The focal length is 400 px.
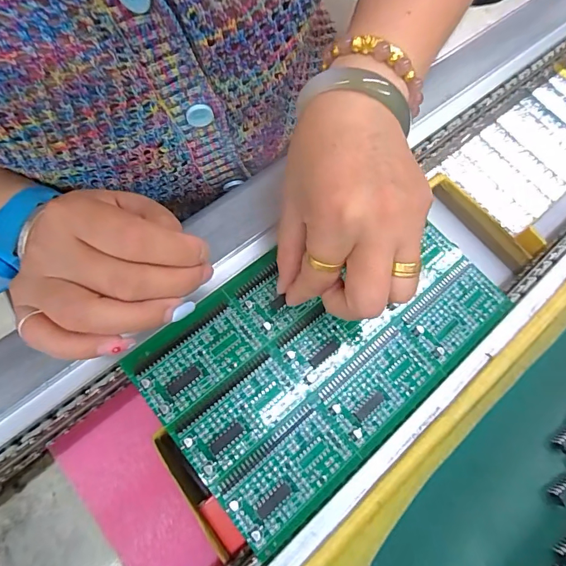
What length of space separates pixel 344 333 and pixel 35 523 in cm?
25.2

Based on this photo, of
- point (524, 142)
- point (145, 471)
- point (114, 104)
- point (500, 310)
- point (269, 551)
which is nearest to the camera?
point (269, 551)

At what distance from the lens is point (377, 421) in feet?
0.74

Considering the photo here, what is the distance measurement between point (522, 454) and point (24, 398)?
26.3 cm

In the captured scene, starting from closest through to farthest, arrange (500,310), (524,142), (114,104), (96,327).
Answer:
(96,327)
(114,104)
(500,310)
(524,142)

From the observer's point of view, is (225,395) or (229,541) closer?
(225,395)

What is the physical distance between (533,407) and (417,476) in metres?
0.08

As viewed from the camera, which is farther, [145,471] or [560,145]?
[560,145]

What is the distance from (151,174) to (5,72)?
10.1cm

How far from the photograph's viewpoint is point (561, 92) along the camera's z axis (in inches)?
18.21

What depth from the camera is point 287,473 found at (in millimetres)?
213

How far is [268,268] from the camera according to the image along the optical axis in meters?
0.25

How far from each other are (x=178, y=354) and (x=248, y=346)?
0.04 m

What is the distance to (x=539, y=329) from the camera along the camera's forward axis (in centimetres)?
23.6

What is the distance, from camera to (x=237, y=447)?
21.6 cm

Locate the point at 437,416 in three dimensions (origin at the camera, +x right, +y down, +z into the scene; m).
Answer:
(0.086, 0.074, 0.221)

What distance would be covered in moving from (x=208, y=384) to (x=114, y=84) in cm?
17.1

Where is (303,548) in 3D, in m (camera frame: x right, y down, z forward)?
(0.010, 0.128, 0.196)

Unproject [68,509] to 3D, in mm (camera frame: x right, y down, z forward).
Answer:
(-150, 160, 291)

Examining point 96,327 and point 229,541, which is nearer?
point 96,327

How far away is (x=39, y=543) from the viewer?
0.927 feet

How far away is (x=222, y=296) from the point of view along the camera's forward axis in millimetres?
243

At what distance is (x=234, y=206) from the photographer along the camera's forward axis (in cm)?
25.5
